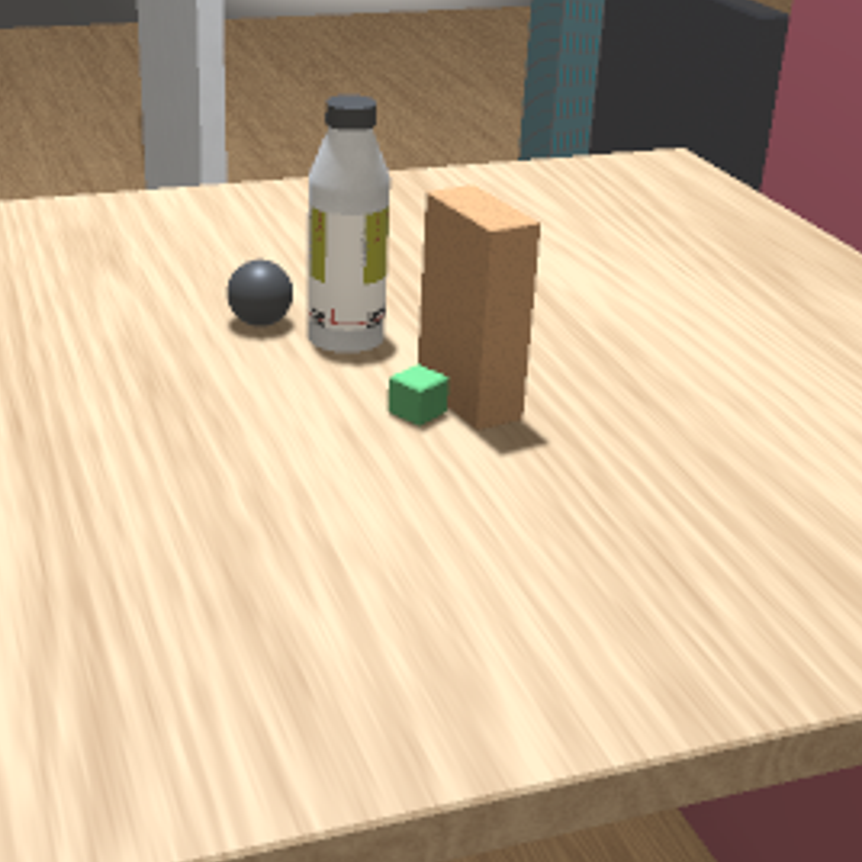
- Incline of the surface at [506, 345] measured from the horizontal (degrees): 90
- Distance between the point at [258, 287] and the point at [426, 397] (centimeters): 15.4
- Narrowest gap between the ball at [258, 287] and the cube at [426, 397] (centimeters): 12.0
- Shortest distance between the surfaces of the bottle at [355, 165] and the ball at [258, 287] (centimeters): 1.1
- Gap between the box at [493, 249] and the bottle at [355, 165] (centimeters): 5.2
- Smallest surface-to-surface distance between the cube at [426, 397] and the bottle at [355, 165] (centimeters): 7.2
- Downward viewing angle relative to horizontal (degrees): 29
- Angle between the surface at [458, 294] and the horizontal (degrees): 90
